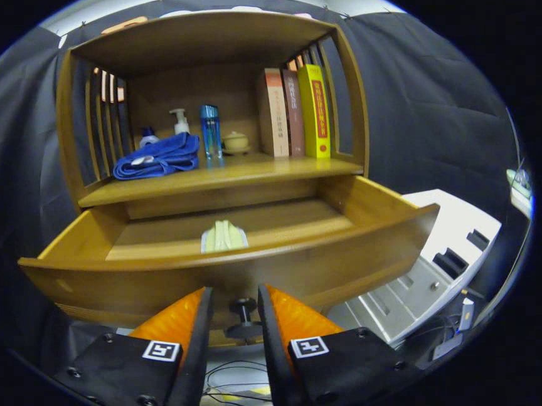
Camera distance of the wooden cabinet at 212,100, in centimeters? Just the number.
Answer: 56.0
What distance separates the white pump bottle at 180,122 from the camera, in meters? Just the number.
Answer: 0.531
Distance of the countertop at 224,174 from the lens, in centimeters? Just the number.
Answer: 34.9
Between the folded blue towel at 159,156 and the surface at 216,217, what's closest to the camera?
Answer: folded blue towel at 159,156
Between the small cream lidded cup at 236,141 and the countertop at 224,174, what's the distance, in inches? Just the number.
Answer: 9.9
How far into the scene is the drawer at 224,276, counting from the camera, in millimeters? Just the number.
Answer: 131
